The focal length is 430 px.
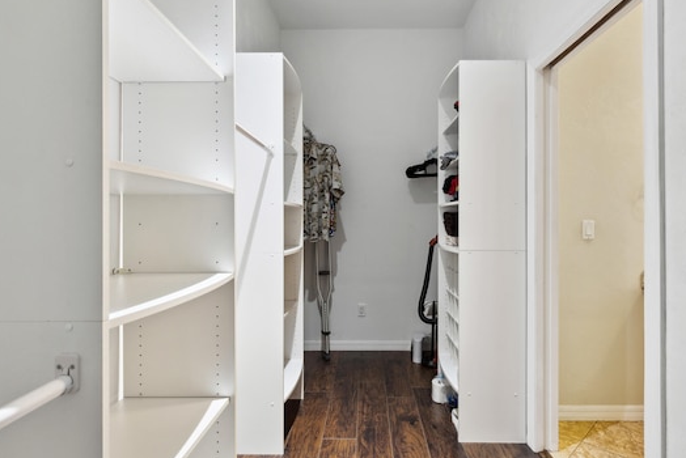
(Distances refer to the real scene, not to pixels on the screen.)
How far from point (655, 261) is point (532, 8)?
151cm

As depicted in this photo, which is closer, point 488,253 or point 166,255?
point 166,255

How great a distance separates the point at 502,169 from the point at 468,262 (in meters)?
0.51

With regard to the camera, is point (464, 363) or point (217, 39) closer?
point (217, 39)

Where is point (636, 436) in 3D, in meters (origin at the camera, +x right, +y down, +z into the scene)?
(1.55, 1.09, 2.22)

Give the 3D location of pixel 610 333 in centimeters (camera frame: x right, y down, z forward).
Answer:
(152, 59, 238)

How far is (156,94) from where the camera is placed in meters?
1.36

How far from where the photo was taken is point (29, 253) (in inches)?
29.4

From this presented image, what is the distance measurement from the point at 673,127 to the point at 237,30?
2.22 meters

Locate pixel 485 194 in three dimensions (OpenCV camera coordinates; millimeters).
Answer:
(738, -181, 2197)

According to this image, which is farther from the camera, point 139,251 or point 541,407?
point 541,407

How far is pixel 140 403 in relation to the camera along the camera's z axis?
52.3 inches

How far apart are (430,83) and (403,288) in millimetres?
1811

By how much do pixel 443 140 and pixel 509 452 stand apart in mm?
1894

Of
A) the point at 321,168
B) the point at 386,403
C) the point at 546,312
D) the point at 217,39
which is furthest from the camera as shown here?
the point at 321,168

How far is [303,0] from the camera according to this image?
327 cm

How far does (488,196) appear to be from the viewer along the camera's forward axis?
220 centimetres

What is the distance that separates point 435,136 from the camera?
3.73 meters

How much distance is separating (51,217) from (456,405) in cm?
241

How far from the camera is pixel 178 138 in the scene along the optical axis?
1359mm

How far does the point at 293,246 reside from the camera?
108 inches

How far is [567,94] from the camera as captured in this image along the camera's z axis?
2338 millimetres

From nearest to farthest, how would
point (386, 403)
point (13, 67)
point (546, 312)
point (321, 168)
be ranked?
point (13, 67), point (546, 312), point (386, 403), point (321, 168)
